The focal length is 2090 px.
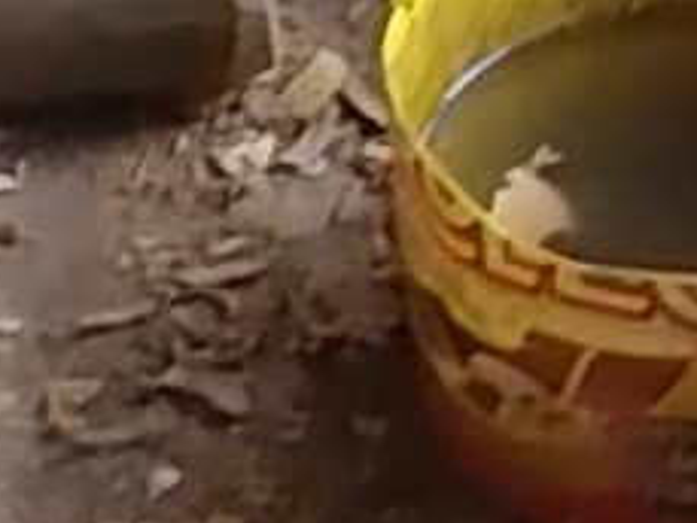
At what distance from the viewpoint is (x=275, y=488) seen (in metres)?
0.486

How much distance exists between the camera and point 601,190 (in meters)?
0.529

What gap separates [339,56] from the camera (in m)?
0.590

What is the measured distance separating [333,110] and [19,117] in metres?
0.089

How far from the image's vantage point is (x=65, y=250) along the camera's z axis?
550 millimetres

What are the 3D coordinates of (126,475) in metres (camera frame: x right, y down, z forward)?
(-0.053, 0.051, 0.493)

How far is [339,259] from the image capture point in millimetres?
542

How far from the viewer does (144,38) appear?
0.551 meters

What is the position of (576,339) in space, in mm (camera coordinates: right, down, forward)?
(45, 15, 418)

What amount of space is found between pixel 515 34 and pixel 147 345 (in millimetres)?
119

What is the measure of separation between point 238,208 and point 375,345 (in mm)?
64

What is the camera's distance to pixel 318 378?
0.509m

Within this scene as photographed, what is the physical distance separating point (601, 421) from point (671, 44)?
0.121 meters

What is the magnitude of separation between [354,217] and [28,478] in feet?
0.376

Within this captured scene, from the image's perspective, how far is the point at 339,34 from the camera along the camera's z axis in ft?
1.953

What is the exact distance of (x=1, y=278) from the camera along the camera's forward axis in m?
0.545

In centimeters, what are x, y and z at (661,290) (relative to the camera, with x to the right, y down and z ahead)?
(5.9, 0.5, 40.1)
